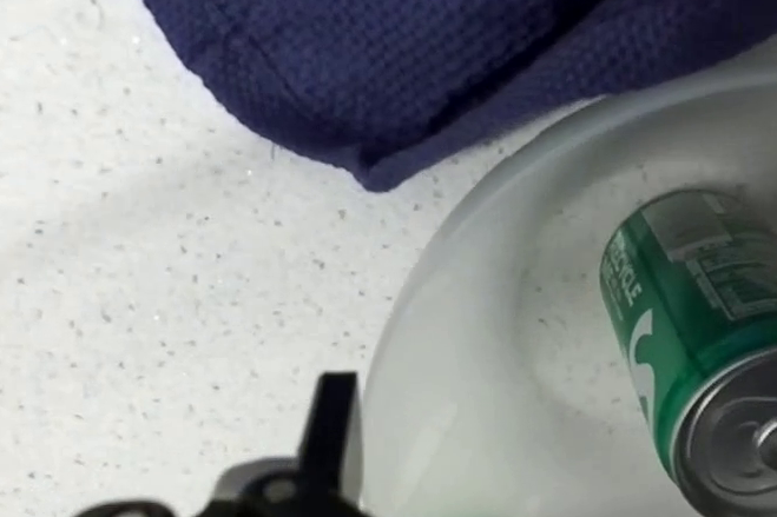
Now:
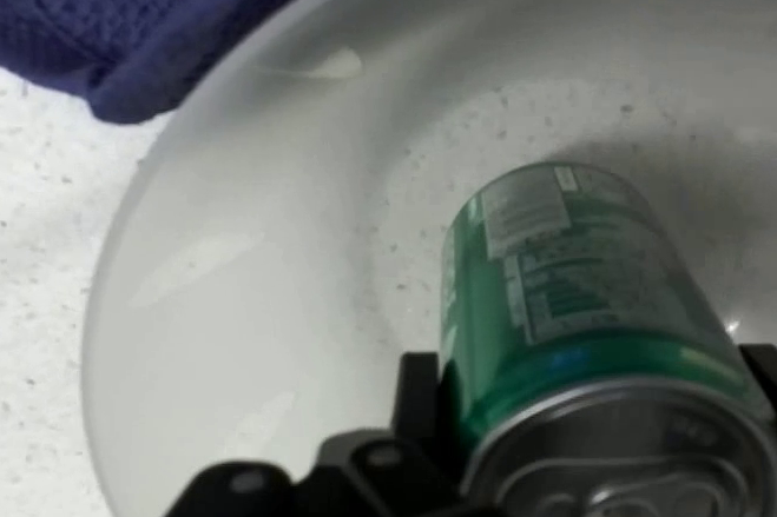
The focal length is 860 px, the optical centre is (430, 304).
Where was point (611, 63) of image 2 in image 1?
[733, 151]
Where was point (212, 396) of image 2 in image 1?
[412, 405]
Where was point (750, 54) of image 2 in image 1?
out of view
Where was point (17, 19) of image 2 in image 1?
[269, 98]
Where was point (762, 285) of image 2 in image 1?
out of view
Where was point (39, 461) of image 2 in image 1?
[211, 454]
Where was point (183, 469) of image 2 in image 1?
[398, 462]
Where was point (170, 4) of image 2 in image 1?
[398, 93]
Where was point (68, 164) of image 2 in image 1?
[282, 210]
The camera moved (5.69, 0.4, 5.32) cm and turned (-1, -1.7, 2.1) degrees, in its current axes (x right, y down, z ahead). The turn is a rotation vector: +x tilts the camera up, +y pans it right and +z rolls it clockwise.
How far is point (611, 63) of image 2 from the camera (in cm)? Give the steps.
Same point in image 1: (733, 151)
Lens distortion: small
Corrected for the turn = (733, 151) rotated by (1, 1.7, -2.1) degrees = (757, 122)
Shift in x = 757 - 611 = 146 px
Pixels from centre = 757 - 430 = 327 px
Depth = (focal length × move right - pixels from centre × move ahead) / shift = (860 × 5.69 - 327 × 5.32) / 146 = (4893.4 - 1739.64) / 146 = 3153.76 / 146 = 21.6 cm
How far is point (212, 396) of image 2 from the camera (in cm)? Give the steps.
Same point in image 1: (412, 405)
Lens distortion: small
Corrected for the turn = (412, 405) rotated by (1, 1.7, -2.1) degrees = (441, 390)
Shift in x = 441 - 212 = 229 px
Pixels from centre = 441 - 430 = 11 px
Depth = (focal length × move right - pixels from centre × move ahead) / shift = (860 × 5.69 - 11 × 5.32) / 229 = (4893.4 - 58.52) / 229 = 4834.88 / 229 = 21.1 cm
